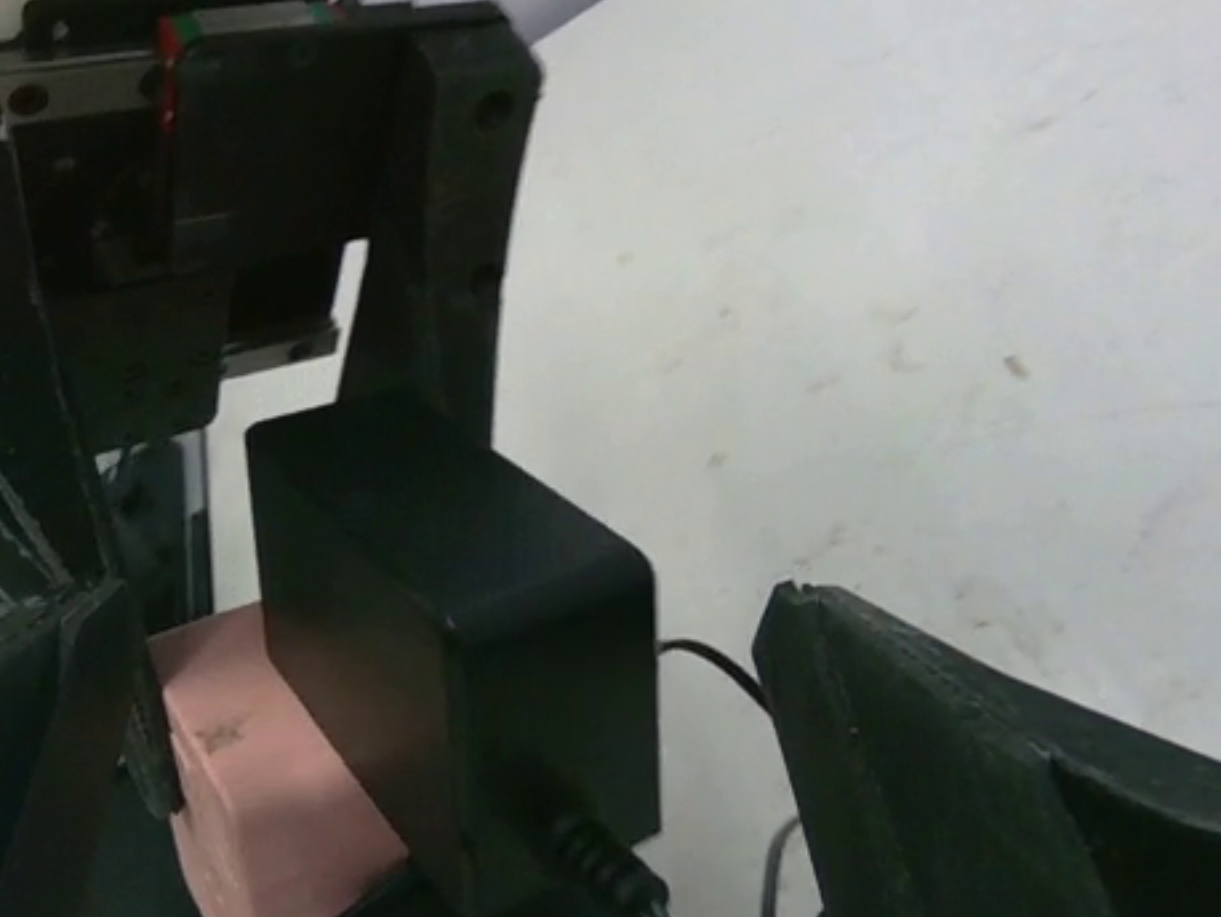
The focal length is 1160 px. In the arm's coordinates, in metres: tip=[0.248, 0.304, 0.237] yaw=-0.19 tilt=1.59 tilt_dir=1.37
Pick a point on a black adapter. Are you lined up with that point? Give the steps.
Black adapter: pixel (451, 590)
Spot straight below the gripper: (447, 603)
Error right in the image: about 0.006 m
Error up in the image: about -0.005 m
Image right, in the arm's axes = (cos(yaw), sin(yaw)) = (cos(-0.19), sin(-0.19)) = (0.982, -0.189)
Image up, in the arm's axes = (-sin(yaw), cos(yaw)) = (0.189, 0.982)
Move = error right * image right + error up * image up = 0.006 * (0.982, -0.189) + (-0.005) * (0.189, 0.982) = (0.005, -0.006) m
Goal = tip + move = (0.248, 0.304) + (0.005, -0.006) = (0.253, 0.298) m
Distance to move = sqrt(0.005^2 + (-0.006)^2) = 0.008 m
Lined up (within 0.02 m)? 0.008 < 0.02, so yes
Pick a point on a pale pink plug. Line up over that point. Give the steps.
Pale pink plug: pixel (286, 843)
Spot straight below the gripper: (447, 603)
Error right in the image: about -0.043 m
Error up in the image: about -0.012 m
Image right, in the arm's axes = (cos(yaw), sin(yaw)) = (cos(-0.19), sin(-0.19)) = (0.982, -0.189)
Image up, in the arm's axes = (-sin(yaw), cos(yaw)) = (0.189, 0.982)
Move = error right * image right + error up * image up = -0.043 * (0.982, -0.189) + (-0.012) * (0.189, 0.982) = (-0.044, -0.004) m
Goal = tip + move = (0.248, 0.304) + (-0.044, -0.004) = (0.204, 0.300) m
Distance to move = sqrt((-0.044)^2 + (-0.004)^2) = 0.044 m
Lined up before moving (within 0.02 m)? 0.044 >= 0.02, so no
